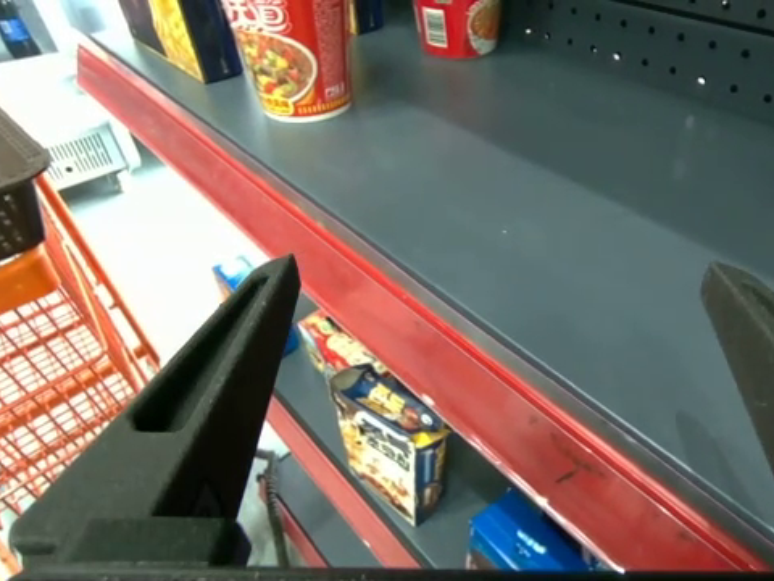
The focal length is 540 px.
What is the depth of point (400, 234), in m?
0.298
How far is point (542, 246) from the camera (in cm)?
29.3
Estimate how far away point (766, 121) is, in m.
0.398
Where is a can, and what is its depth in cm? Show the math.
Location: (292, 34)
Endpoints: (246, 61), (347, 58)
Size in the image = sqrt((347 - 246)^2 + (61 - 58)^2) = 101 px
Real size: about 6.8 cm
Depth = focal length * real size / size in the image = 540 * 6.8 / 101 = 36.4 cm
